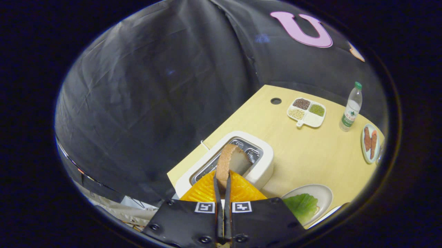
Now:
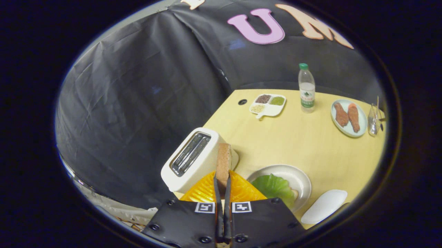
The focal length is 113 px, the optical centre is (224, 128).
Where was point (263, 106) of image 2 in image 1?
[303, 113]
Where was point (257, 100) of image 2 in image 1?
[294, 103]
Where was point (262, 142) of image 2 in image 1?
[299, 155]
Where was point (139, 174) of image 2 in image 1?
[138, 163]
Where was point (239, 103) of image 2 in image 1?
[271, 101]
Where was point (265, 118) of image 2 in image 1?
[304, 127]
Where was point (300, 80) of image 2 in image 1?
[350, 98]
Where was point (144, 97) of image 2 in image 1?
[158, 76]
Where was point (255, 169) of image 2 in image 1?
[288, 186]
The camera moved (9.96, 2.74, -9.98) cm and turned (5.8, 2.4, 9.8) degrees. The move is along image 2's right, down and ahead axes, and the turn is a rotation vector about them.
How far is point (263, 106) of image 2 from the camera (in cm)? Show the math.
Match in image 1: (303, 113)
Lens distortion: too large to triangulate
Depth by eye ≈ 47.9 cm
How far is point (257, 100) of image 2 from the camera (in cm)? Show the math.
Match in image 1: (294, 103)
Lens distortion: too large to triangulate
Depth by eye ≈ 53.7 cm
